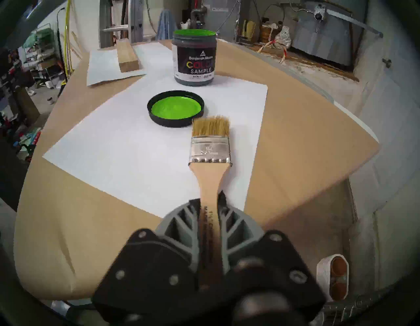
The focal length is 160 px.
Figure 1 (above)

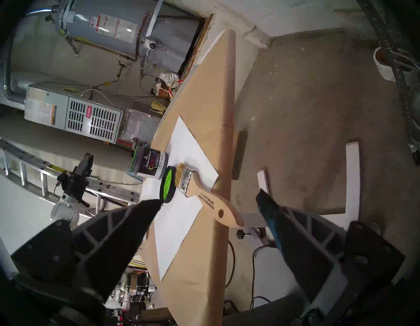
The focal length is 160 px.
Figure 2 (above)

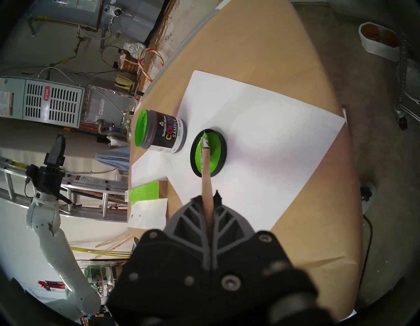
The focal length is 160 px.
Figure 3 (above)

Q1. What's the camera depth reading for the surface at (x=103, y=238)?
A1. 210.1 centimeters

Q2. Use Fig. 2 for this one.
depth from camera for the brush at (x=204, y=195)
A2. 16.8 centimeters

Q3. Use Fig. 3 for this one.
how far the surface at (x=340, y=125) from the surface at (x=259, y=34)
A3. 16.4 centimeters

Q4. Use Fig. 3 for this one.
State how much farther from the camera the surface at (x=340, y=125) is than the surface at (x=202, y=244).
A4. 4.3 centimeters

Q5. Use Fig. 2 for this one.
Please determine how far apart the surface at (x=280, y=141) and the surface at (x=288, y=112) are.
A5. 21.0 centimeters

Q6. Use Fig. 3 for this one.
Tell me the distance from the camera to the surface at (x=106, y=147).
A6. 171.0 centimeters

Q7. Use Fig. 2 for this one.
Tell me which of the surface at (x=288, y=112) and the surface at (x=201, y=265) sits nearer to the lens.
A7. the surface at (x=201, y=265)

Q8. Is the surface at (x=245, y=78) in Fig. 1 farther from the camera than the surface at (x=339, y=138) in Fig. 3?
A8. yes

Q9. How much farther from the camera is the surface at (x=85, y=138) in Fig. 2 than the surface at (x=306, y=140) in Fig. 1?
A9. 164.7 centimeters

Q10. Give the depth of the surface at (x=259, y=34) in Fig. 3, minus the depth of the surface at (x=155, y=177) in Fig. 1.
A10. 5.4 centimeters

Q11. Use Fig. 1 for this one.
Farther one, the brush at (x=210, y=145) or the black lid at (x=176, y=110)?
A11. the black lid

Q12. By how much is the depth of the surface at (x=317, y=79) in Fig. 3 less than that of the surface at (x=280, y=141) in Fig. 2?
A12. 90.4 centimeters

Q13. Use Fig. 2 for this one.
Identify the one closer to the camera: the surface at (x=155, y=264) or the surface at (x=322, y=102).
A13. the surface at (x=155, y=264)

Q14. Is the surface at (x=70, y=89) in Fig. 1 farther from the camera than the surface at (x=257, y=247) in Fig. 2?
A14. no

